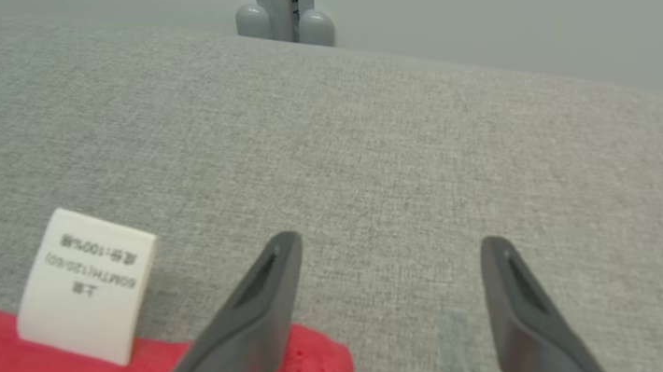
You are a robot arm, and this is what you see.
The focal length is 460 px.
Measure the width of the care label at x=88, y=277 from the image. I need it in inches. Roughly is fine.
1in

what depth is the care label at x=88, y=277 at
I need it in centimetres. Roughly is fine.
10cm

